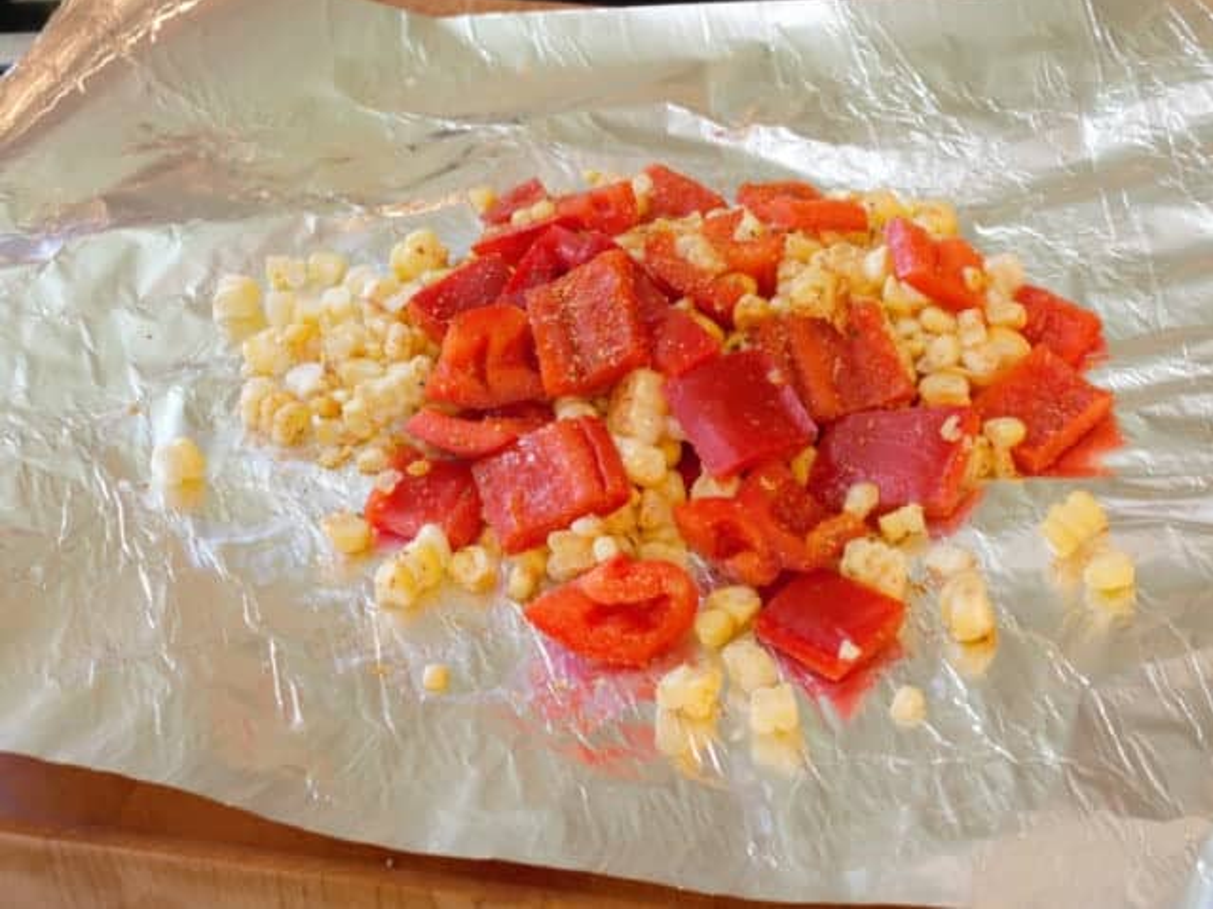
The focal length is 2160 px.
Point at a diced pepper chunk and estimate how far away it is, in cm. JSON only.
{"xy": [619, 612], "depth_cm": 38.7}
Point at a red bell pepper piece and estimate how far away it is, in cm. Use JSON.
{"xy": [895, 458], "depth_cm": 40.6}
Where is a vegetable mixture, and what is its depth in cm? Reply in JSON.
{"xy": [680, 424], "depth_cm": 41.0}
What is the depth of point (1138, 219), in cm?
46.9
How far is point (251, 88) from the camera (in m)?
0.52
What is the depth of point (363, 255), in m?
0.48
